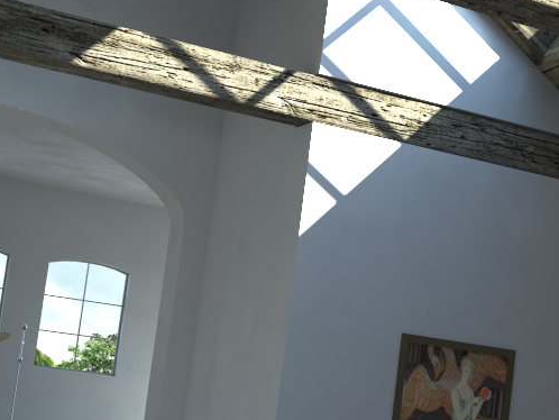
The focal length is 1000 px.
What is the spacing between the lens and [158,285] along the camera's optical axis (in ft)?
37.6

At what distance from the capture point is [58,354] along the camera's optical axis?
10983 mm

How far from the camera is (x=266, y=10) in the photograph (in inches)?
237

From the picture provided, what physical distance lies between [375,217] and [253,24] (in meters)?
1.62

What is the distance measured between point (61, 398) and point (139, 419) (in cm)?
96

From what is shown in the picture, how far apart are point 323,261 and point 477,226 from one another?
0.97 m

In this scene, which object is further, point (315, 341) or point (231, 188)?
point (231, 188)

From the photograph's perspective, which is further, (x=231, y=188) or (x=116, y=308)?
(x=116, y=308)

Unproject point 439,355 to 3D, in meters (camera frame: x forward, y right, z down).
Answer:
(5.38, 0.85, 0.78)

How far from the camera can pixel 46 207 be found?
10955mm

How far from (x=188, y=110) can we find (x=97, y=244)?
17.2 ft

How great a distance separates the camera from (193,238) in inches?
243

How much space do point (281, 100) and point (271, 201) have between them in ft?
2.03

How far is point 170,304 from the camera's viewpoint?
6141 mm

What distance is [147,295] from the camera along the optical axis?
1138 centimetres

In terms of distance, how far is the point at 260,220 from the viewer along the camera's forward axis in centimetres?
553

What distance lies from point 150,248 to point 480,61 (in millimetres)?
6478

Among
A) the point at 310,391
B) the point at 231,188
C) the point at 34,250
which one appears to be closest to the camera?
the point at 310,391

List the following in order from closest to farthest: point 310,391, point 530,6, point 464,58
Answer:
point 530,6 < point 310,391 < point 464,58

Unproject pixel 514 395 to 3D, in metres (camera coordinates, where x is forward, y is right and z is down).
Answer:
(5.57, 1.30, 1.03)

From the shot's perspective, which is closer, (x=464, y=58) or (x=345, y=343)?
(x=345, y=343)

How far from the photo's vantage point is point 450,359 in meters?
5.41

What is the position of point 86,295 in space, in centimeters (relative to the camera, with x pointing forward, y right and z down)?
(1118, -219, 98)
